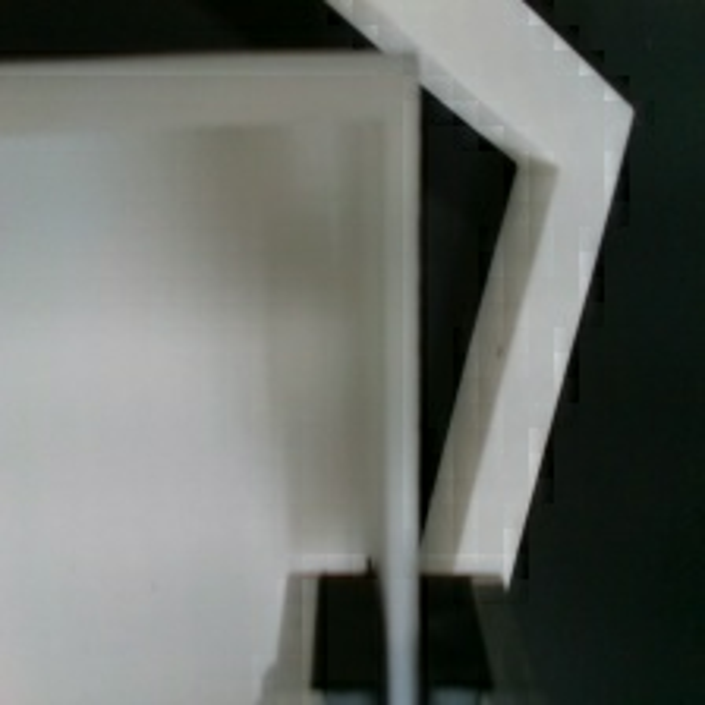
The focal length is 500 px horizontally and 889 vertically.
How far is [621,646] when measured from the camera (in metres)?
0.219

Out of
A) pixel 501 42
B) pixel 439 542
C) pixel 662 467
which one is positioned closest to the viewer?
pixel 501 42

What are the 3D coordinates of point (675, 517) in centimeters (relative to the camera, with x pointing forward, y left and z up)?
(21.5, -13.7, -4.1)

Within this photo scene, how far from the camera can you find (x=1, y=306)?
0.431ft

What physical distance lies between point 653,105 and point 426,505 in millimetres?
123

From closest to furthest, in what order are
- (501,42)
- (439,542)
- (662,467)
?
(501,42)
(439,542)
(662,467)

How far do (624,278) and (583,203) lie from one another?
4.6cm

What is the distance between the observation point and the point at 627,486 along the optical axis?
0.687 ft

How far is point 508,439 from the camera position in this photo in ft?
0.559

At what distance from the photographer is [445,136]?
18.1 centimetres

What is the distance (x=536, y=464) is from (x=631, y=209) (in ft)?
0.240

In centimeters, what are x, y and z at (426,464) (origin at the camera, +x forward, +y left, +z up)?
(19.6, -2.7, -2.6)

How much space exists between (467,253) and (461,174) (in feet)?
0.055

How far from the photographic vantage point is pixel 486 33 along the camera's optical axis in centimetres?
15.7

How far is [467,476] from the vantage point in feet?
0.580

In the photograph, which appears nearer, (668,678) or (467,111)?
(467,111)

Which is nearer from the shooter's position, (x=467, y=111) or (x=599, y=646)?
(x=467, y=111)

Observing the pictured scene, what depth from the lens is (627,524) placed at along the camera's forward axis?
0.695 ft

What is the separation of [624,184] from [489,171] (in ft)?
0.180

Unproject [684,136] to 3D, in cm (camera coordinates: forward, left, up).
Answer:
(19.5, -12.8, 4.6)

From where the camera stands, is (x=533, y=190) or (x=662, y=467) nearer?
(x=533, y=190)

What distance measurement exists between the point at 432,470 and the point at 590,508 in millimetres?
69

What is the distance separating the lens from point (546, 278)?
0.546ft
